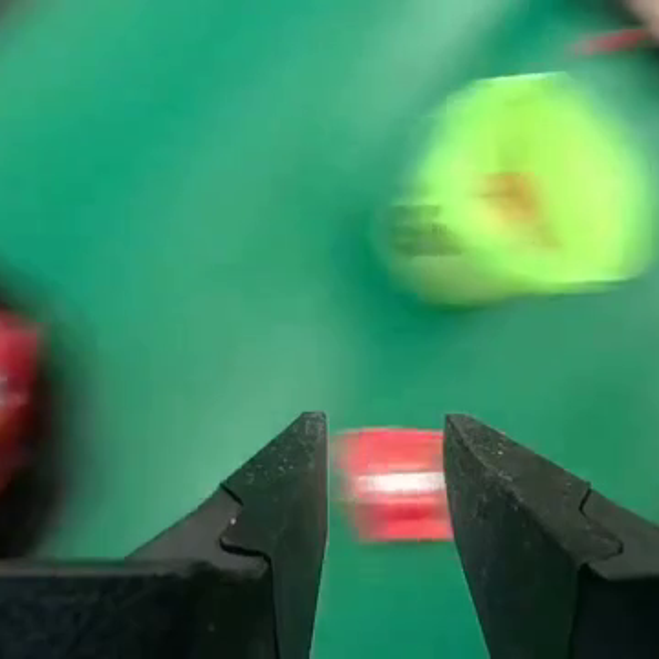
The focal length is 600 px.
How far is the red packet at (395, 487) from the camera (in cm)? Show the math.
Real size ≈ 7.3 cm
Endpoints: (390, 428), (400, 540)
Size in pixels = √((400 - 390)² + (540 - 428)²) = 112 px
Depth = focal length · real size / size in pixels = 600 · 7.3 / 112 = 39.1 cm
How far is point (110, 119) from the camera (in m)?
0.386
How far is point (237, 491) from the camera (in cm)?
7.4
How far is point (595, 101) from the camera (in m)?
0.607
